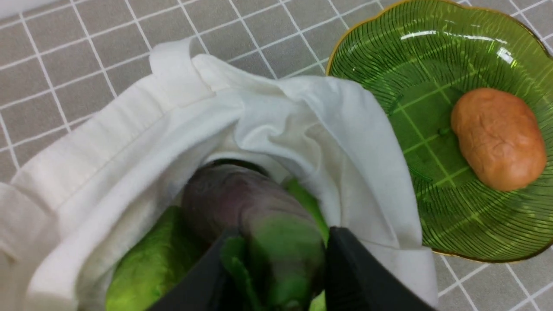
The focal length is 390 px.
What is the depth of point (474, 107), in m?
0.336
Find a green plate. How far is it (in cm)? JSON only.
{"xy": [438, 49], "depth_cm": 39.4}
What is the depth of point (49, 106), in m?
0.344
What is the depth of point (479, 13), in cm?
37.4
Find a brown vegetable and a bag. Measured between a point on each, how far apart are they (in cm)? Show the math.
Brown vegetable: at (494, 123), depth ~ 32.3 cm
Bag: at (340, 145), depth ~ 17.6 cm
Difference in the image plane ~ 15.1 cm
Depth difference = 32.3 - 17.6 = 14.7 cm
Distance = sqrt(difference in the image plane**2 + depth difference**2) = sqrt(15.1**2 + 14.7**2) = 21.1 cm
